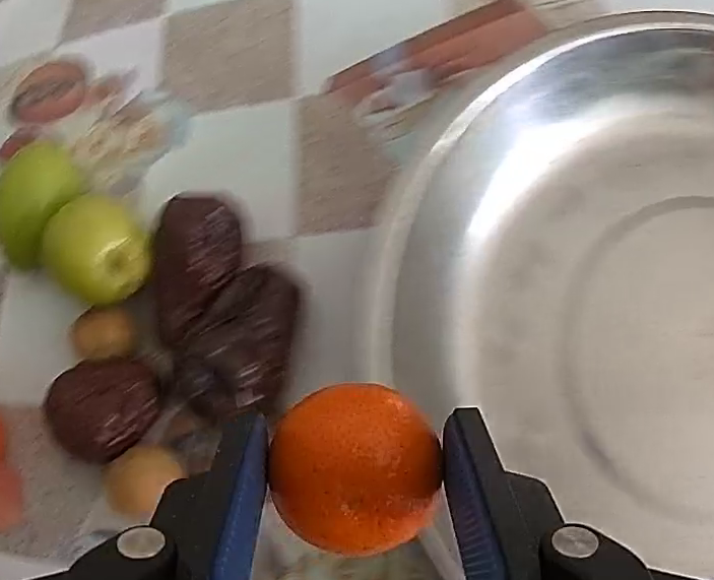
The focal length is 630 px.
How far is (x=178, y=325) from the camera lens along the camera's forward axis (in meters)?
0.20

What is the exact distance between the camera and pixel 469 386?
0.19m

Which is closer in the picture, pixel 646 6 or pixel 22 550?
pixel 22 550

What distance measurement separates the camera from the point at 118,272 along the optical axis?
0.20 meters

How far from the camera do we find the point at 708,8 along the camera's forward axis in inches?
8.62

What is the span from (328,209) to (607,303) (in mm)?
104

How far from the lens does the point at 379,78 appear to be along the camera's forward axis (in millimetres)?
239

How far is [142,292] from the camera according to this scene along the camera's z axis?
221 mm

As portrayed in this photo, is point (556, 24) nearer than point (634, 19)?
No

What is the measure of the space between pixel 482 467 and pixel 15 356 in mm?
207

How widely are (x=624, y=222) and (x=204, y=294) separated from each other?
0.479ft

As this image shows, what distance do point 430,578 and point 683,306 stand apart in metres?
0.12

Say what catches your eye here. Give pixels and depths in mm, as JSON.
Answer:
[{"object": "steel bowl", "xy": [697, 340], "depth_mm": 186}]

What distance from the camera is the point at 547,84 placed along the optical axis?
0.653 ft

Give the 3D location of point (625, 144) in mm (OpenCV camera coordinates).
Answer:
(99, -53, 211)

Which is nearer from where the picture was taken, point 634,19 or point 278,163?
point 634,19

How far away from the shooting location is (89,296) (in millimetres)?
202

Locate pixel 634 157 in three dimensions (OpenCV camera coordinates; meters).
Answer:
(0.102, -0.048, 0.209)
